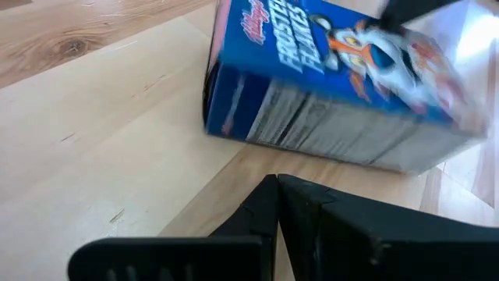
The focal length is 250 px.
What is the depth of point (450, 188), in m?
0.14
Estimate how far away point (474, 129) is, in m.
0.10
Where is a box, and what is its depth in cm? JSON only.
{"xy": [330, 88], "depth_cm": 8.9}
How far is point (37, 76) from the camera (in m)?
0.10
